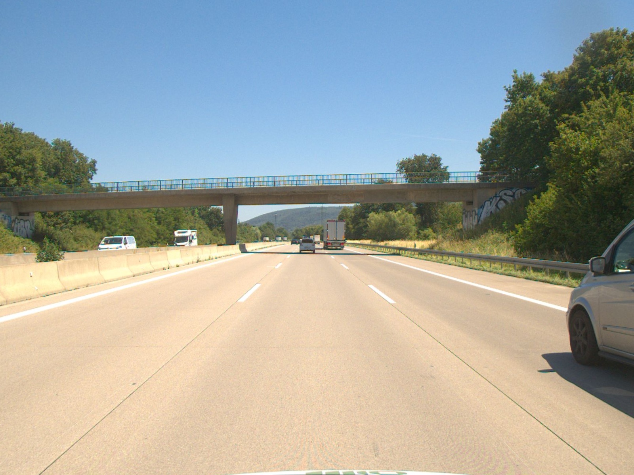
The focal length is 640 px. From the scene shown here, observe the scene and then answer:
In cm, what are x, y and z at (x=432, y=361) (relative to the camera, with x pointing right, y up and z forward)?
(145, -148, 803)

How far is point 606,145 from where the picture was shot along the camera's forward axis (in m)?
26.9

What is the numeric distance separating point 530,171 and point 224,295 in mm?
48383

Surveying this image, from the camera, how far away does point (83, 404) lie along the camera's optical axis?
5899 millimetres

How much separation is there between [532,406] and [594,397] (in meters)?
0.77

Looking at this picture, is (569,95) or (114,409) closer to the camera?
(114,409)

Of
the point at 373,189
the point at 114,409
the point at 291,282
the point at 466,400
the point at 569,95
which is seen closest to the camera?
the point at 114,409

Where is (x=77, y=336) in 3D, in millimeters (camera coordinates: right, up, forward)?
(-3704, -1458, 9949)

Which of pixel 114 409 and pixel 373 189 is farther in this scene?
pixel 373 189

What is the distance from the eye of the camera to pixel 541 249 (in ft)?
119

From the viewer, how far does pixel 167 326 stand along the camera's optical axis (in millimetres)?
11105

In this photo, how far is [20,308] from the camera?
13.9 meters

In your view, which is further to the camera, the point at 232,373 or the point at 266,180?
the point at 266,180

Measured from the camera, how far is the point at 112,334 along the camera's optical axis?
33.4 feet

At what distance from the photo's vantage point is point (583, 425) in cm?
528

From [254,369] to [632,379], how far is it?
420cm

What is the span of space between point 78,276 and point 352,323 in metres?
11.1

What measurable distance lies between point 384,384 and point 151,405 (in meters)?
2.38

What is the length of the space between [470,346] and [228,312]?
18.9 ft

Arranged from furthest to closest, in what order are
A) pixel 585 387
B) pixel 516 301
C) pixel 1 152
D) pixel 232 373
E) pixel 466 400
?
pixel 1 152
pixel 516 301
pixel 232 373
pixel 585 387
pixel 466 400

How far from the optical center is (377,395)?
625cm

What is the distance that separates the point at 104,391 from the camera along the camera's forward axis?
643 cm

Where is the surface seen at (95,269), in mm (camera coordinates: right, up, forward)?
(-7240, -985, 20950)
